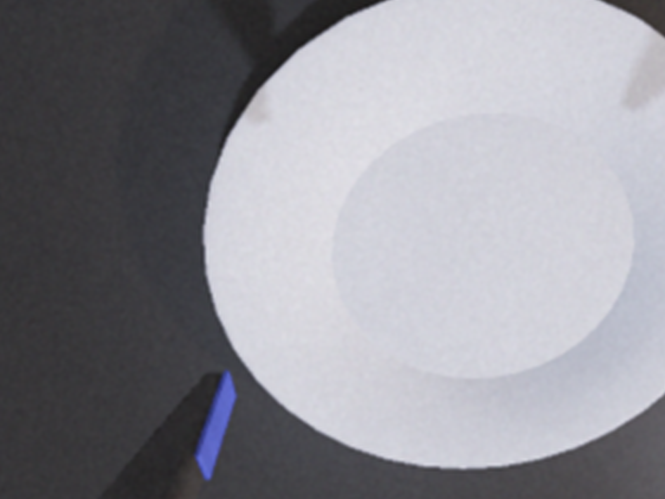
Query: Which is closer to the camera if you compare the plate at <479, 223> and pixel <434, 450>?
Result: the plate at <479, 223>
Query: What distance is there between pixel <138, 95> and the plate at <479, 223>?
Result: around 12.5 centimetres
Query: For this image, determine the depth of pixel <138, 95>.
Result: around 18.0 centimetres
Query: I'm wondering how far pixel <434, 450> is from pixel <578, 273>.
Result: around 9.8 centimetres
